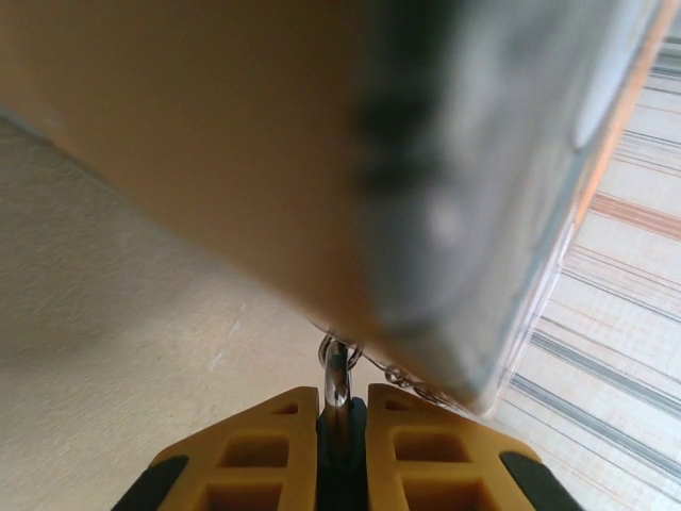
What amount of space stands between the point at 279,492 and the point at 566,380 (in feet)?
2.166

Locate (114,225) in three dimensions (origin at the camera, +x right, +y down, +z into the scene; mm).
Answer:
(-47, -6, 87)

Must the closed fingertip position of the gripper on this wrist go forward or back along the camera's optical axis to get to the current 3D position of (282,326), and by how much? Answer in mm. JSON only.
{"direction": "forward", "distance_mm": 65}

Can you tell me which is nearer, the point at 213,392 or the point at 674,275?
the point at 213,392

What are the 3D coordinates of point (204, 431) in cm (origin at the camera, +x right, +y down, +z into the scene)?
(-2.3, 3.1, 7.2)

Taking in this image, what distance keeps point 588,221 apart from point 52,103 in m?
0.708

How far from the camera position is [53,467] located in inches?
3.99

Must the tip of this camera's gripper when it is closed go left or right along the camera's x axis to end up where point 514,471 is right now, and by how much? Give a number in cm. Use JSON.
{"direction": "right", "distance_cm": 2.4}

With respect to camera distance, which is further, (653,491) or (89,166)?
(653,491)

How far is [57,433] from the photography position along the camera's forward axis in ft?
0.322

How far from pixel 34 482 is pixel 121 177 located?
78 millimetres

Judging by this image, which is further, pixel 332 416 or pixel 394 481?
pixel 332 416

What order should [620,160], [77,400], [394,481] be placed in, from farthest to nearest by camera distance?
[620,160]
[77,400]
[394,481]

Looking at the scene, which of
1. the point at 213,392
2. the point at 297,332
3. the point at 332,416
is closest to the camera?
the point at 332,416

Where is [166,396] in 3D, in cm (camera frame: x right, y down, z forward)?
(-5.1, 4.3, 12.3)

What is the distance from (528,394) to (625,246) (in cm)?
26.0

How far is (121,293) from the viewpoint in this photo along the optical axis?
9.6 centimetres

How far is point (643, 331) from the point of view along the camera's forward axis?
572mm

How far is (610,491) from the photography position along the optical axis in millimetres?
553

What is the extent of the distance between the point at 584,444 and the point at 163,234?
2.204 ft

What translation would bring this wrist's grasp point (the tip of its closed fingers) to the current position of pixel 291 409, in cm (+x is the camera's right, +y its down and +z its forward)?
(-1.0, -0.4, -1.3)

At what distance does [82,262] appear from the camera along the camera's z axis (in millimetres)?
85

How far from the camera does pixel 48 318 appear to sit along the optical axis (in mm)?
85

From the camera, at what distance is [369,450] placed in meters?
0.064

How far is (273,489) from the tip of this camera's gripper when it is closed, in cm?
3.8

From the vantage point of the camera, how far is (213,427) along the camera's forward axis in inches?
2.87

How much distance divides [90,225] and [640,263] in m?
0.703
